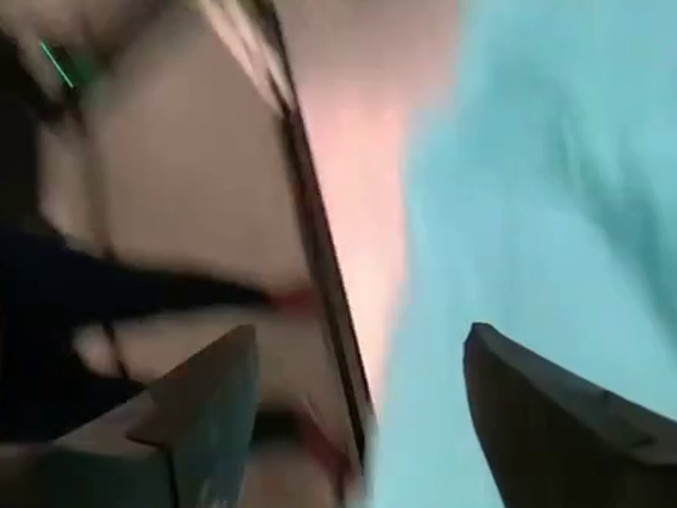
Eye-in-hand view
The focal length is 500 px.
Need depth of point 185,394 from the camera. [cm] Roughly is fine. 7 cm from the camera.
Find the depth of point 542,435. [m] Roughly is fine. 0.08 m, roughly.
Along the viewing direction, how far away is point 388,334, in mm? Roughly 252 mm from the viewpoint.
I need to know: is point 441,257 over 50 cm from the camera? no
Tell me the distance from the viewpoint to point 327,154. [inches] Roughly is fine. Somewhere near 11 in.
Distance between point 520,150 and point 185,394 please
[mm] Approximately 216 mm.
